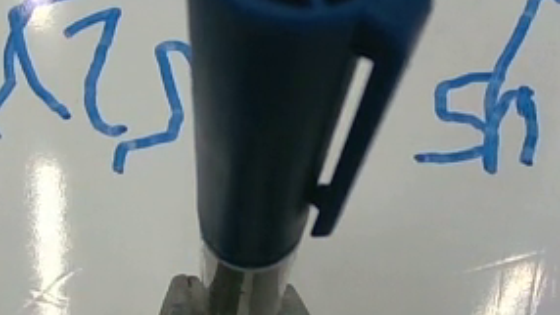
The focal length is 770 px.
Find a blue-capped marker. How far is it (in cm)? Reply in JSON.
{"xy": [286, 22], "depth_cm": 4.5}
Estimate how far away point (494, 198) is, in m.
0.18
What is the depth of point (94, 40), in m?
0.19
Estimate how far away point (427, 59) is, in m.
0.18
